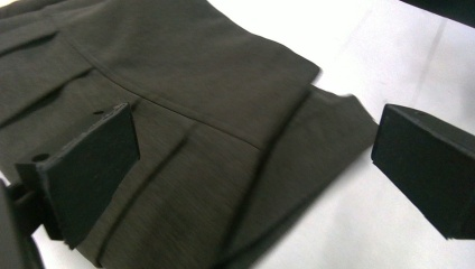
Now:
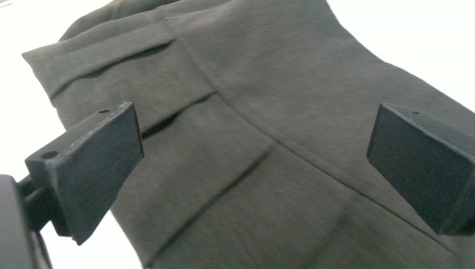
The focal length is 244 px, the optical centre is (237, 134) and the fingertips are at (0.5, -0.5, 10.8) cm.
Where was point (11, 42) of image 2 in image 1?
out of view
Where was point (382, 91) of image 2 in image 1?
[240, 54]
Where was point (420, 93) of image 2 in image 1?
[269, 51]
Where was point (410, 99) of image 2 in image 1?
[262, 56]
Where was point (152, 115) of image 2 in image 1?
[37, 91]
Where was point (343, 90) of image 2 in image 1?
[209, 56]
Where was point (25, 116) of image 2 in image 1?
out of view
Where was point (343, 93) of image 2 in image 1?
[208, 59]
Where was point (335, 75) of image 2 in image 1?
[203, 46]
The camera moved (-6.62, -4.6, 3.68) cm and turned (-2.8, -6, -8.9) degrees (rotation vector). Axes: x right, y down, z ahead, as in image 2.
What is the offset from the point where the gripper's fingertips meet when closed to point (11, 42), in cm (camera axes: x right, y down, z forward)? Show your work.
Same point in image 1: out of view, so can't triangulate
Depth by eye: about 20.9 cm
Right of the camera: about -19.5 cm
Down from the camera: about -8.0 cm
From the fingertips = (right, down, depth) - fingertips = (-19.5, -8.0, 20.9) - (0.5, -0.5, 10.8) = (-20.0, -7.5, 10.1) cm
Would the fingertips close on that exact spot? no
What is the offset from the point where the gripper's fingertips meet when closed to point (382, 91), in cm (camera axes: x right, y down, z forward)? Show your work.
Same point in image 1: (240, 54)
Lens distortion: small
Corrected for the turn = (240, 54) rotated by (2.8, 6, 8.9) degrees = (280, 43)
Shift in x = 280 - 382 = -102 px
Pixels from centre = 280 - 237 = 43 px
Depth = (focal length * move right - pixels from centre * move ahead) / shift = (244 * (-6.62) - 43 * 3.68) / (-102) = (-1615.28 - 158.24) / (-102) = -1773.52 / (-102) = 17.4 cm
Right of the camera = (x - centre x) * depth / focal length = (382 - 237) * 17.4 / 244 = 10.3 cm
Down from the camera = (y - centre y) * depth / focal length = (91 - 134) * 17.4 / 244 = -3.1 cm
From the fingertips = (right, down, depth) - fingertips = (10.3, -3.1, 17.4) - (0.5, -0.5, 10.8) = (9.8, -2.6, 6.6) cm
Would the fingertips close on that exact spot? no
